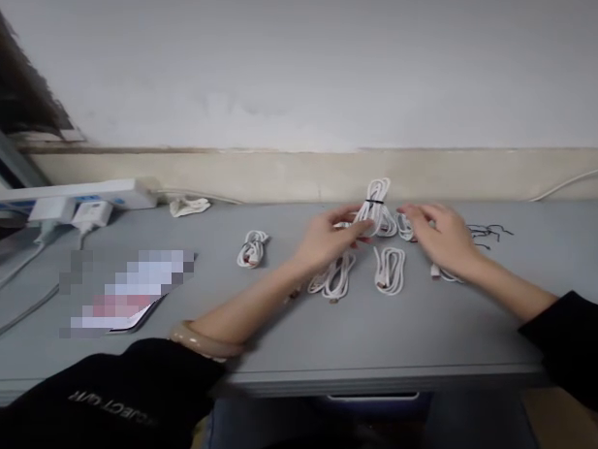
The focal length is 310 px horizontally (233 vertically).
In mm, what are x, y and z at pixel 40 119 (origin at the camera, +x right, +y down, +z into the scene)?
(-390, -217, 569)

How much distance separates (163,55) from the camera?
0.491 metres

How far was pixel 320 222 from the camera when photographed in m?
0.343

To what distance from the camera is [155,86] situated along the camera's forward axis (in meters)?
0.510

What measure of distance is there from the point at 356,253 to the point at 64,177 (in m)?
0.536

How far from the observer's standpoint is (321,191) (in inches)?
22.60

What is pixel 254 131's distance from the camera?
51.9 cm

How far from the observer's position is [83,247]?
510mm

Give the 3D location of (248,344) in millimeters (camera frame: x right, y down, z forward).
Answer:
(-43, 145, 297)

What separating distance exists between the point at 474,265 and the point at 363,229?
0.438 feet

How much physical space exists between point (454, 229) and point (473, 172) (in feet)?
0.999

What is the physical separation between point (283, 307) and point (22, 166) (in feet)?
1.817

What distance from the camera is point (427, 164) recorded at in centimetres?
51.5

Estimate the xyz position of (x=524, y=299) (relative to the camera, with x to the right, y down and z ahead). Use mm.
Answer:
(203, 90, 240)

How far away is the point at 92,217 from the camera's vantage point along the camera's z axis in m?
0.562

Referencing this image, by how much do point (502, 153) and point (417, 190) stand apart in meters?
0.173

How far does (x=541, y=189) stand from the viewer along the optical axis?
51.1 cm

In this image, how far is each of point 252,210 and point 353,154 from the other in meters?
0.226
